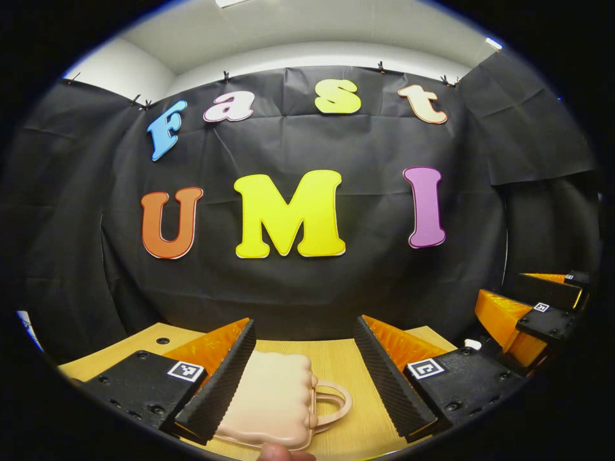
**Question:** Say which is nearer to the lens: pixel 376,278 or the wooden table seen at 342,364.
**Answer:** I'd say the wooden table seen at 342,364.

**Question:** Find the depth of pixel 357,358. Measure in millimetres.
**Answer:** 462 millimetres.

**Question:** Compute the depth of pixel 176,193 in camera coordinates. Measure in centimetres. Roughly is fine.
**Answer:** I'd estimate 61 centimetres.

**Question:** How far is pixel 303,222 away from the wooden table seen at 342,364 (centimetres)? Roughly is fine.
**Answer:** Just about 48 centimetres.

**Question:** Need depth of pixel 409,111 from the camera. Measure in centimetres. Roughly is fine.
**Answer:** About 62 centimetres.

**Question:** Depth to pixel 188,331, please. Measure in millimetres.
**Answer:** Somewhere near 573 millimetres.

